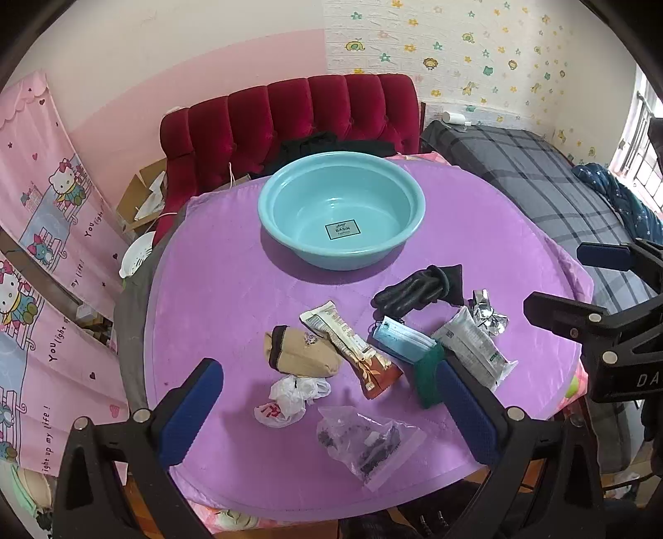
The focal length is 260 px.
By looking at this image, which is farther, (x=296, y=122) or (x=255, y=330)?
(x=296, y=122)

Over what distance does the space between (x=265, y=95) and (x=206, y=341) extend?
104.6cm

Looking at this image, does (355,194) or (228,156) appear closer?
(355,194)

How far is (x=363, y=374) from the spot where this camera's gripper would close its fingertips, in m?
0.195

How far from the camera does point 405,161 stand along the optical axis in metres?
0.592

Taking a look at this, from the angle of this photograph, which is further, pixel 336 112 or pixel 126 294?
pixel 336 112

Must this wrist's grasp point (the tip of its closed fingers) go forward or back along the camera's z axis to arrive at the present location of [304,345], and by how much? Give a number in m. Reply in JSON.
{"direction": "forward", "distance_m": 0.178}

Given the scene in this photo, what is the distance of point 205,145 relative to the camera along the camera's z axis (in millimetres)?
908

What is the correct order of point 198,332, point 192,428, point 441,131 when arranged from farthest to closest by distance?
point 441,131, point 198,332, point 192,428

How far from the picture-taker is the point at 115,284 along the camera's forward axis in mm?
1017

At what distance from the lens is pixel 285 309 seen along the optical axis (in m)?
0.387

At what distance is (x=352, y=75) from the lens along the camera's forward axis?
35.12 inches

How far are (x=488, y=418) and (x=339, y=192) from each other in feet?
1.619

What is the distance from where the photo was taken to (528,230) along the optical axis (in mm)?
435

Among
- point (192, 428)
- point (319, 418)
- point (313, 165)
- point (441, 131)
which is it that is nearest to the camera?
point (192, 428)

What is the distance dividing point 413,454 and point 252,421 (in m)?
0.219

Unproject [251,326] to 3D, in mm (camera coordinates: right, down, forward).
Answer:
(-114, 60, 372)

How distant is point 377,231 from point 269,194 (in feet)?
0.681

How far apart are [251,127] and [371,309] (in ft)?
3.235

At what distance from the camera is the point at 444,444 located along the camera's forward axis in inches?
10.47

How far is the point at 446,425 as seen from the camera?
280 millimetres

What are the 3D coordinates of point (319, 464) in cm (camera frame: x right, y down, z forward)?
(-0.9, 22.5, 26.7)

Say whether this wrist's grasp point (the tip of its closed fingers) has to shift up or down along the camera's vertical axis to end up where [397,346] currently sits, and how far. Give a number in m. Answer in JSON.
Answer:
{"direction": "down", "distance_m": 0.043}

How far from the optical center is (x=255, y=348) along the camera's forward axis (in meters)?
0.354

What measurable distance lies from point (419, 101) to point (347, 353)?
1430 millimetres

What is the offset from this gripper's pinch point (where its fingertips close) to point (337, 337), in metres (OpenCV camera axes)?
(0.014, 0.033, 0.202)

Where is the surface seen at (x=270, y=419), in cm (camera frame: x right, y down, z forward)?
(-7.2, 17.0, 29.1)
